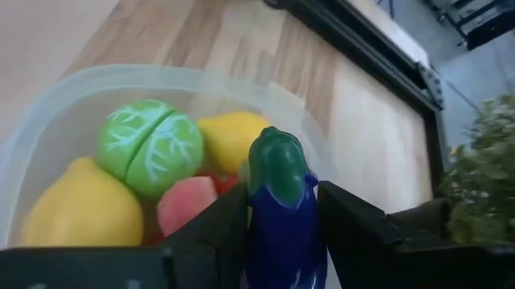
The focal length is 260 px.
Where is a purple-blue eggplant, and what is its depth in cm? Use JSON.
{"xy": [281, 225], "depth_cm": 8.3}
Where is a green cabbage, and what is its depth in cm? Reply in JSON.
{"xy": [149, 144], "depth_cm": 11.9}
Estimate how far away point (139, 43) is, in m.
0.18
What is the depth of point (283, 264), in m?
0.08
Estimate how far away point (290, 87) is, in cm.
25.4
